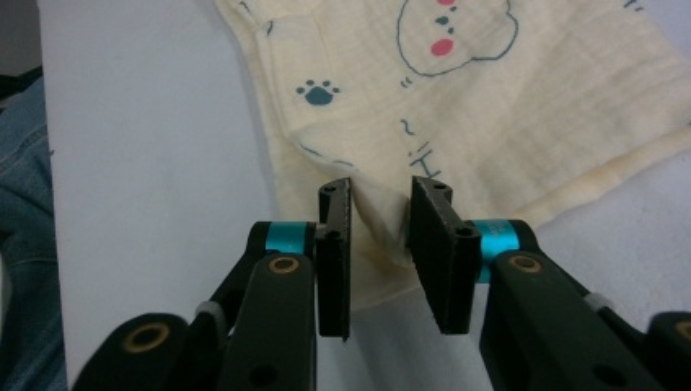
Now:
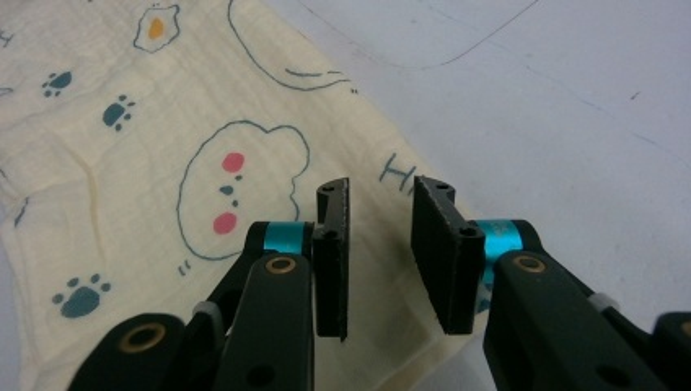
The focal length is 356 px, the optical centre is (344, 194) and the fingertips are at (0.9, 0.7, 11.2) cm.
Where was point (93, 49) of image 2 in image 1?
out of view
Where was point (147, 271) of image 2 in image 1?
[370, 83]
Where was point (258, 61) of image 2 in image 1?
out of view
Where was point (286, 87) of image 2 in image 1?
out of view
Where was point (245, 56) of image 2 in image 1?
out of view
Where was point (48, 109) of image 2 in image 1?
out of view
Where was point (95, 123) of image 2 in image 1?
out of view
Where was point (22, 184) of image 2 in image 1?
[259, 13]
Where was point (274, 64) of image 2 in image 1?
out of view
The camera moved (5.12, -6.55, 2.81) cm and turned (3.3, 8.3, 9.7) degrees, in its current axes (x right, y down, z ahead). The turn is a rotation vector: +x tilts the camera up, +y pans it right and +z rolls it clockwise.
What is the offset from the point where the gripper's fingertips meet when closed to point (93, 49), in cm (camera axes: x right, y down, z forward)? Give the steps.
Same point in image 1: out of view, so can't triangulate
Depth ≈ 17.9 cm
Right of the camera ≈ -12.8 cm
Down from the camera ≈ -7.4 cm
Offset = (right, down, depth) - fingertips = (-12.8, -7.4, 17.9) - (0.9, 0.7, 11.2) = (-13.7, -8.1, 6.7) cm
Between the fingers? no
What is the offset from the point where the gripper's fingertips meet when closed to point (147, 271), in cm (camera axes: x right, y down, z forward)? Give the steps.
Same point in image 1: (370, 83)
Lens distortion: small
Without the rotation = (370, 83) rotated by (-3.3, -8.3, -9.7) degrees = (301, 106)
Disparity in y = 106 - 271 = -165 px
Pixels from centre = 106 - 194 = -88 px
Depth = (focal length × move down - pixels from centre × move ahead) / disparity = (356 × (-6.55) - (-88) × 2.81) / (-165) = (-2331.8 - (-247.28)) / (-165) = -2084.52 / (-165) = 12.6 cm
Right of the camera = (x - centre x) × depth / focal length = (147 - 344) × 12.6 / 356 = -7.0 cm
Down from the camera = (y - centre y) × depth / focal length = (271 - 194) × 12.6 / 356 = 2.7 cm
Offset = (right, down, depth) - fingertips = (-7.0, 2.7, 12.6) - (0.9, 0.7, 11.2) = (-7.9, 2.0, 1.4) cm
Between the fingers? no
